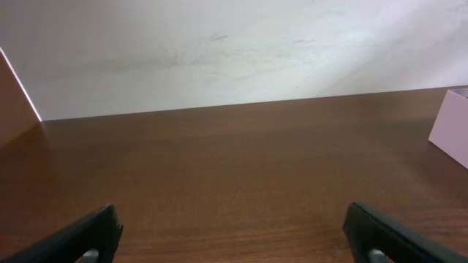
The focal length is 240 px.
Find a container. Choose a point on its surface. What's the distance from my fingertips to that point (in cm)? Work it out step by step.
Where the fingertips would meet: pixel (232, 216), depth ≈ 9.5 cm
Container: pixel (453, 126), depth ≈ 36.4 cm
Ahead = object depth - fingertip depth = 36.4 - 9.5 = 26.9 cm
Right of the fingertips ≈ 33.8 cm
Down from the fingertips ≈ -4.3 cm
Straight-line distance = √(ahead² + right² + down²) = √(26.9² + 33.8² + (-4.3)²) = 43.4 cm
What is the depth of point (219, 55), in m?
0.572
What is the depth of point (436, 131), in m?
0.397
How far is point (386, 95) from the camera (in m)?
0.596
